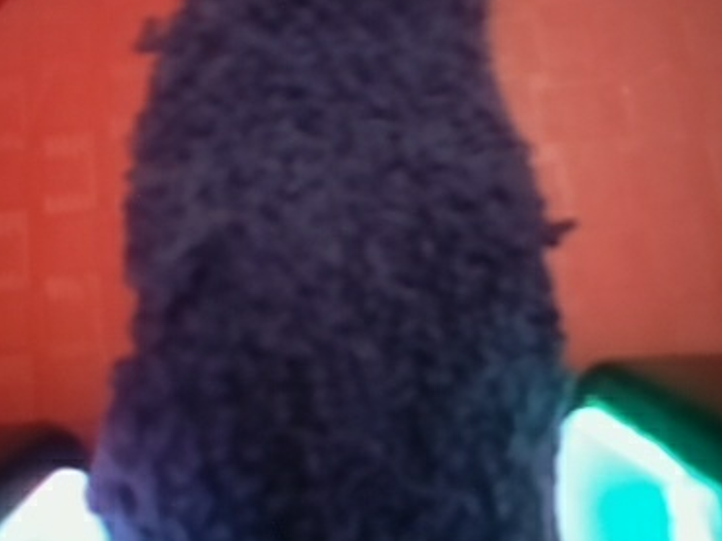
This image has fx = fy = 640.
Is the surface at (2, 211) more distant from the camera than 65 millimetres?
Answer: yes
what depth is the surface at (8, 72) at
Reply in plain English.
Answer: Roughly 99 millimetres.
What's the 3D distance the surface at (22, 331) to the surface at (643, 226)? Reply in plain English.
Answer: ~97 millimetres
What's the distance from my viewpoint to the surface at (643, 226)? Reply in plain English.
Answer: Depth: 98 millimetres.
